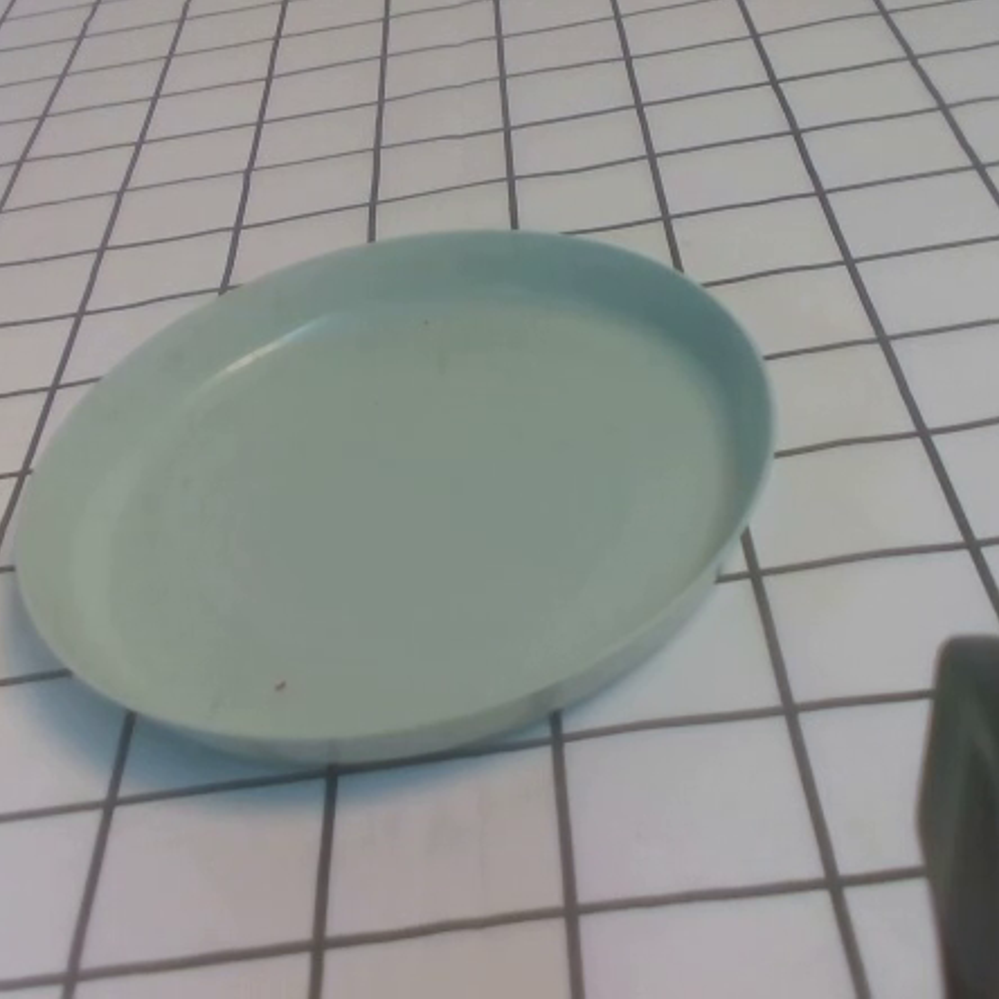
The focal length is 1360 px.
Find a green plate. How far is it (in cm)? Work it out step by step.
Location: (385, 491)
Opposite edges: (18, 584), (773, 416)
Apparent span = √((773 − 18)² + (584 − 416)²) = 773 px
True span ≈ 19.6 cm
Distance = focal length × true span ÷ apparent span = 1360 × 19.6 ÷ 773 = 34.5 cm
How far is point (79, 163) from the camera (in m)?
0.561
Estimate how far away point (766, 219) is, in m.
0.455
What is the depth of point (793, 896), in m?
0.266
